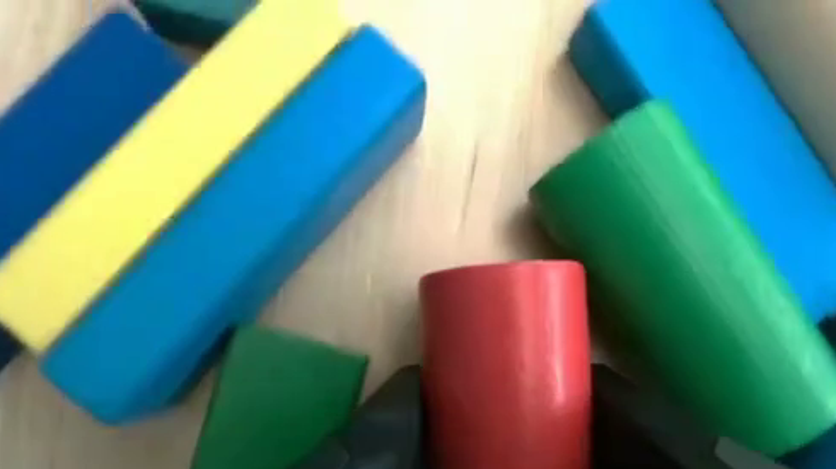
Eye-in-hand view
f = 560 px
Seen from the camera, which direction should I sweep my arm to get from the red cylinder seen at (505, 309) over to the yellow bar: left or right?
left
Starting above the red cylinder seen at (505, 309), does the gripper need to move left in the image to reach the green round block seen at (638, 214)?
no
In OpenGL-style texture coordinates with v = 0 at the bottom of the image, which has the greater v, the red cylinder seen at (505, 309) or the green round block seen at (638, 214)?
the green round block
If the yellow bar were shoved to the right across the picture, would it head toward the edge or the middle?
the middle
